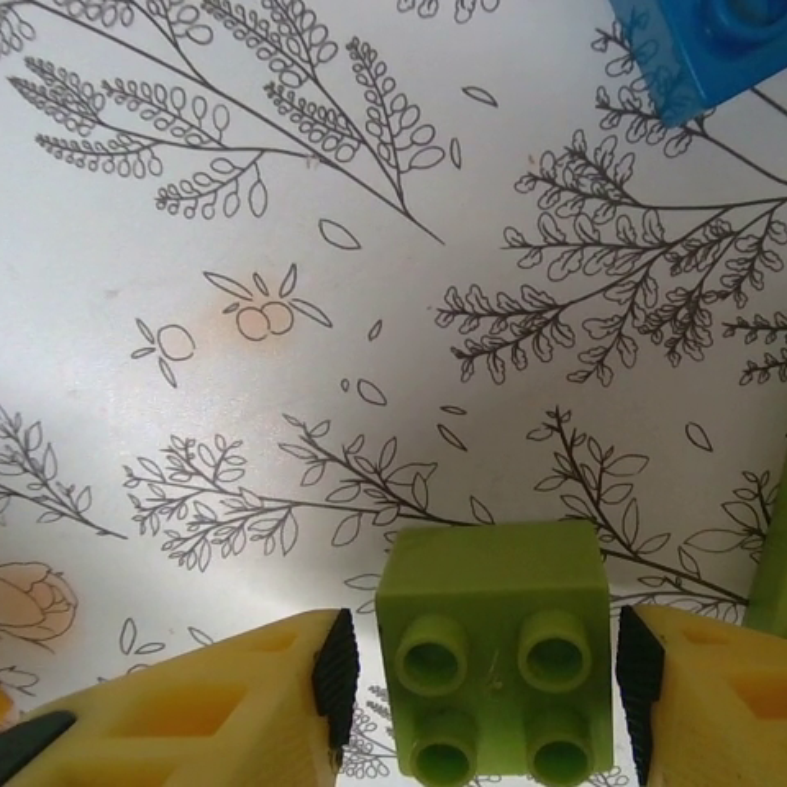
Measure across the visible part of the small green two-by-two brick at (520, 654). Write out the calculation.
Physical span: about 3.1 cm
Edge pixels: (382, 659), (610, 652)
Span in pixels = sqrt((610 - 382)^2 + (659 - 652)^2) = 228 px
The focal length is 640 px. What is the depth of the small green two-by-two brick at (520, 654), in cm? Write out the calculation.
Depth = focal length * physical span / span in pixels = 640 * 3.1 / 228 = 8.7 cm
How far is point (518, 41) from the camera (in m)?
0.084
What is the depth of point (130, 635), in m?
0.112
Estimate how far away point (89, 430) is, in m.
0.102
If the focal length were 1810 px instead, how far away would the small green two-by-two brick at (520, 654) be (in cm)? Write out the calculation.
Depth = focal length * physical span / span in pixels = 1810 * 3.1 / 228 = 24.6 cm
